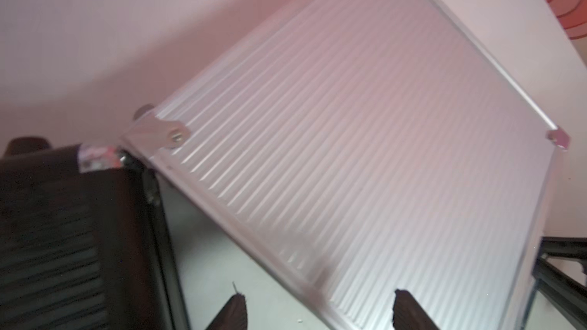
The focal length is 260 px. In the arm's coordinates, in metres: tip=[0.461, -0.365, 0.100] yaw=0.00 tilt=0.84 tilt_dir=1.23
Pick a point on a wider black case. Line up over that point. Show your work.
Wider black case: at (35, 275)
Where the gripper would land: (302, 302)
Error right in the picture ≈ -0.093 m
Error up in the picture ≈ 0.011 m
Picture right, in the arm's axes = (cos(yaw), sin(yaw)) = (cos(0.00), sin(0.00)) = (1.000, 0.000)
Picture up, in the arm's axes = (-sin(yaw), cos(yaw)) = (0.000, 1.000)
Move = error right × picture right + error up × picture up = -0.093 × (1.000, 0.000) + 0.011 × (0.000, 1.000) = (-0.093, 0.011) m
Goal = tip + move = (0.461, -0.365) + (-0.093, 0.011) = (0.368, -0.354) m
Distance to move = √((-0.093)² + 0.011²) = 0.094 m
Lined up before moving (within 0.02 m)? 0.094 ≥ 0.02, so no
